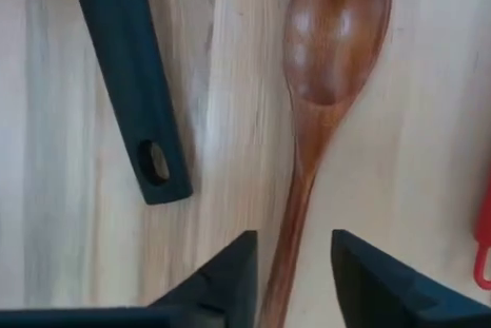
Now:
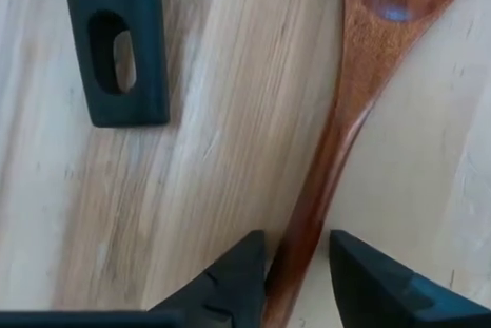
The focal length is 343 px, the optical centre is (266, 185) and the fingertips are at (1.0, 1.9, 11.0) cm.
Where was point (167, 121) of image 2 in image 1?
[190, 196]
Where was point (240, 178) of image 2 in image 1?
[245, 221]
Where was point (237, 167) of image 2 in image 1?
[242, 215]
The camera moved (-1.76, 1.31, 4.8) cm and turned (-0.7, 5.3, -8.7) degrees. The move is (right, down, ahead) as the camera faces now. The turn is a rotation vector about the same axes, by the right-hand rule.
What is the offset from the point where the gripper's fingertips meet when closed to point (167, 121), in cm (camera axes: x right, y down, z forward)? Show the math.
Match in image 1: (190, 196)
Lens distortion: small
Corrected for the turn = (190, 196) rotated by (0.7, -5.3, 8.7) degrees = (156, 178)
Disparity in y = 178 - 121 = 57 px
Pixels from centre = 178 - 185 = -7 px
Depth = (focal length × move down - pixels from centre × move ahead) / disparity = (343 × 1.31 - (-7) × 4.8) / 57 = (449.33 - (-33.6)) / 57 = 482.93 / 57 = 8.5 cm
Right of the camera = (x - centre x) × depth / focal length = (167 - 266) × 8.5 / 343 = -2.5 cm
Down from the camera = (y - centre y) × depth / focal length = (121 - 185) × 8.5 / 343 = -1.6 cm
Offset = (right, down, depth) - fingertips = (-2.5, -1.6, 8.5) - (1.0, 1.9, 11.0) = (-3.5, -3.5, -2.5) cm
Would the fingertips close on that exact spot? no
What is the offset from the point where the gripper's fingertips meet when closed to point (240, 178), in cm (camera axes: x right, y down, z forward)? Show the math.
Match in image 1: (245, 221)
Lens distortion: small
Corrected for the turn = (245, 221) rotated by (0.7, -5.3, 8.7) degrees = (208, 211)
Disparity in y = 211 - 178 = 33 px
Pixels from centre = 211 - 185 = 26 px
Depth = (focal length × move down - pixels from centre × move ahead) / disparity = (343 × 1.31 - 26 × 4.8) / 33 = (449.33 - 124.8) / 33 = 324.53 / 33 = 9.8 cm
Right of the camera = (x - centre x) × depth / focal length = (240 - 266) × 9.8 / 343 = -0.7 cm
Down from the camera = (y - centre y) × depth / focal length = (178 - 185) × 9.8 / 343 = -0.2 cm
Offset = (right, down, depth) - fingertips = (-0.7, -0.2, 9.8) - (1.0, 1.9, 11.0) = (-1.7, -2.1, -1.2) cm
Would the fingertips close on that exact spot? no
